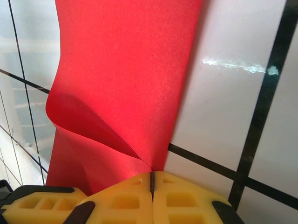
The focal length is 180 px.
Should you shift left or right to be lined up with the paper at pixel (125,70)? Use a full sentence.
Relative to my fingers, the paper at pixel (125,70) is on my left.
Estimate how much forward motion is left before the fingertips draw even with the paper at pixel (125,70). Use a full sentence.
Only counting the approach direction, the paper at pixel (125,70) is forward of the fingertip plane by 1.9 cm.
